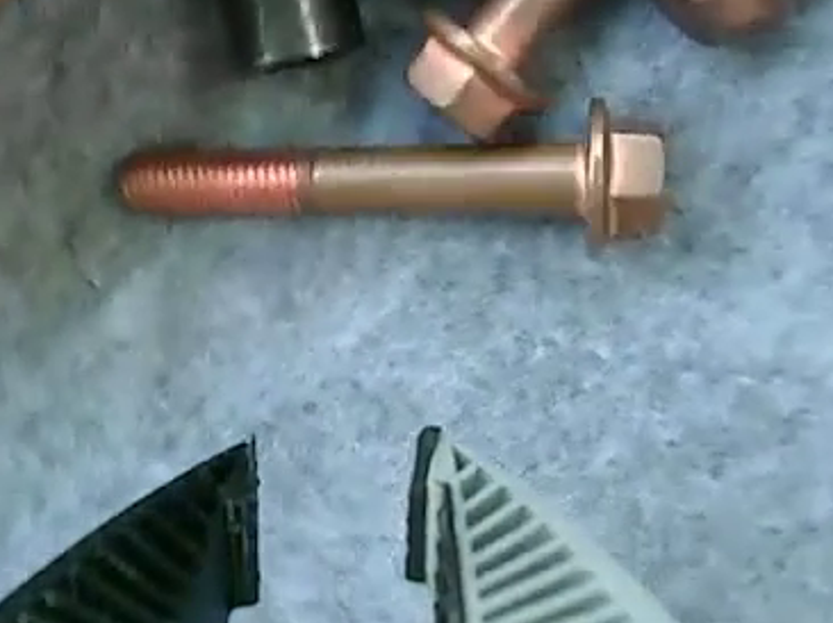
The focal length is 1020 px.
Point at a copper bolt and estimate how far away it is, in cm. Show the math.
Location: (376, 178)
Opposite edges: (119, 170), (663, 170)
Size in the image = 663 - 119 = 544 px
Actual size ≈ 8.1 cm
Depth = focal length * actual size / size in the image = 1020 * 8.1 / 544 = 15.2 cm
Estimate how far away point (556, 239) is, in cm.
15.3
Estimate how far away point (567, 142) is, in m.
0.149
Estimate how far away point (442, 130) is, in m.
0.153
